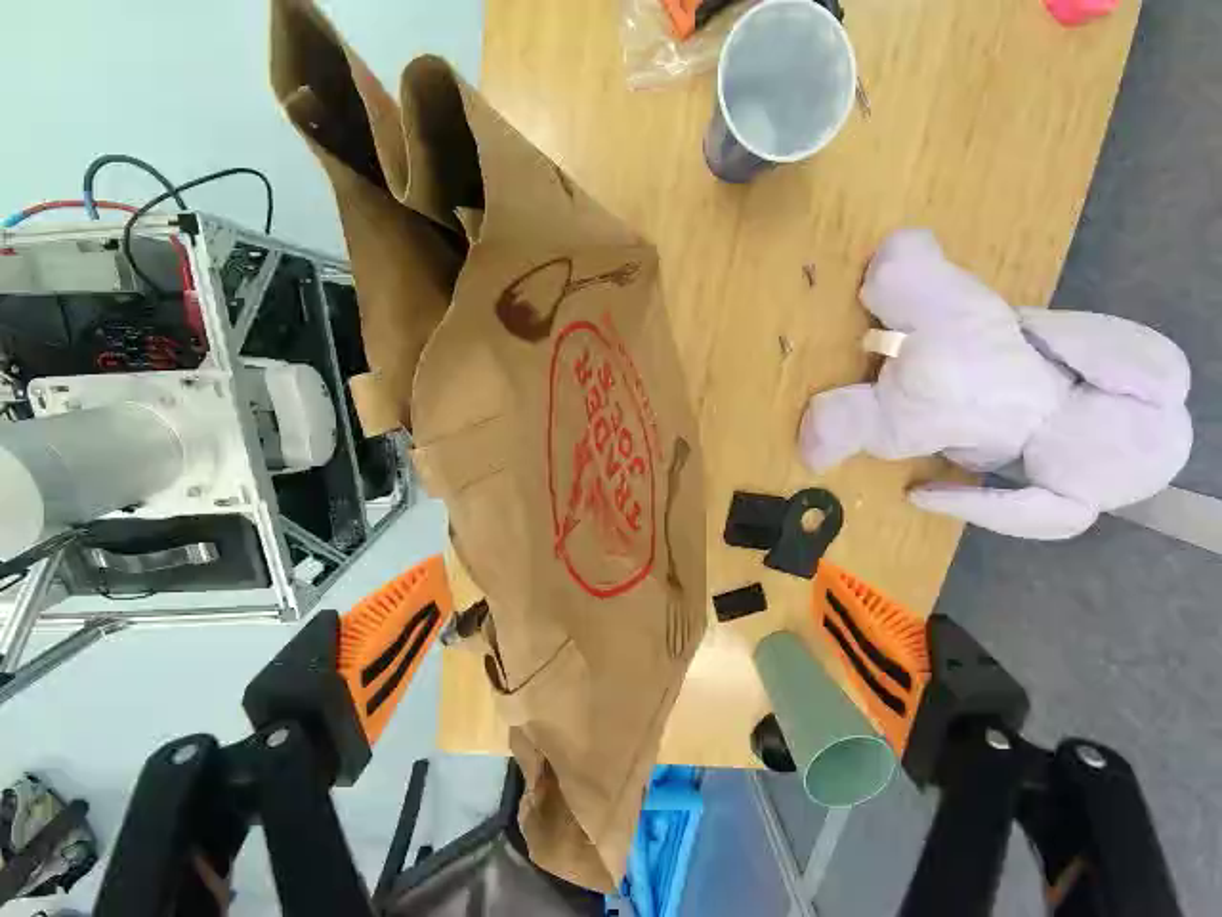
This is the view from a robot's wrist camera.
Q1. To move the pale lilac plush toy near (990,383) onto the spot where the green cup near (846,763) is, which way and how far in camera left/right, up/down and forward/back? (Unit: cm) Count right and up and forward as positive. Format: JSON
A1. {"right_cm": -7.1, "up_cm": -36.7, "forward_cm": 9.4}

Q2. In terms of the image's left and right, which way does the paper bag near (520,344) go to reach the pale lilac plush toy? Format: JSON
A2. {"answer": "right"}

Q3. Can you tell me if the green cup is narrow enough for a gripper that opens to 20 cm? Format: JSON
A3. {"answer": true}

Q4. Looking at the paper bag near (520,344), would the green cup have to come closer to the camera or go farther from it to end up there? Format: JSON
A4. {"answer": "closer"}

